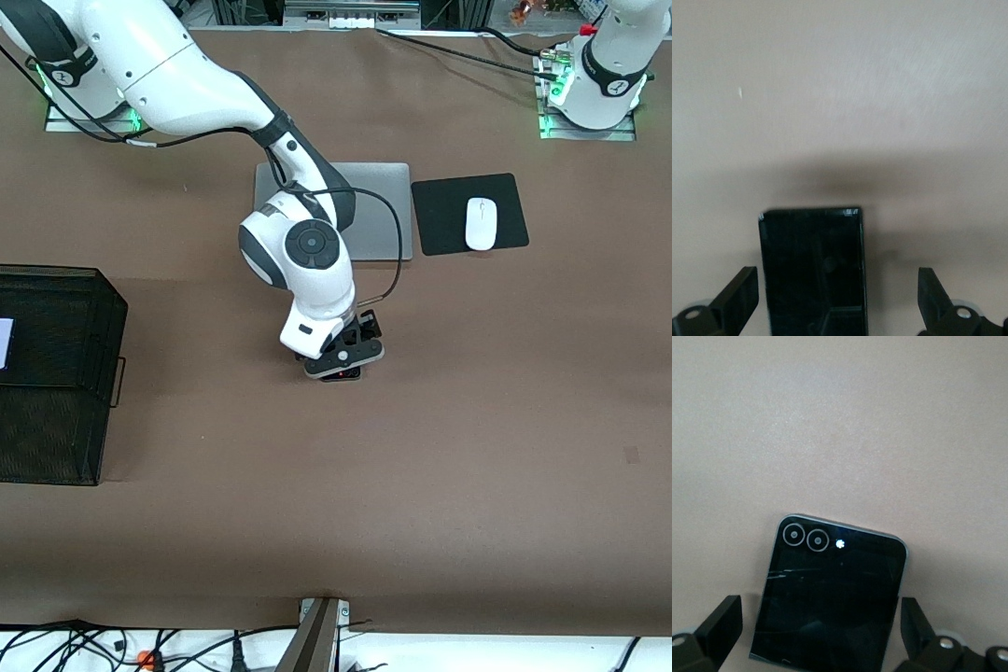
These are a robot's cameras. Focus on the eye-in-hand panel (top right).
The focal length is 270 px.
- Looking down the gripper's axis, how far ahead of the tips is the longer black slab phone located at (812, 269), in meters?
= 0.013
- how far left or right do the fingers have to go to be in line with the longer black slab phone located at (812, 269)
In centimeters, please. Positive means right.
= -1.8
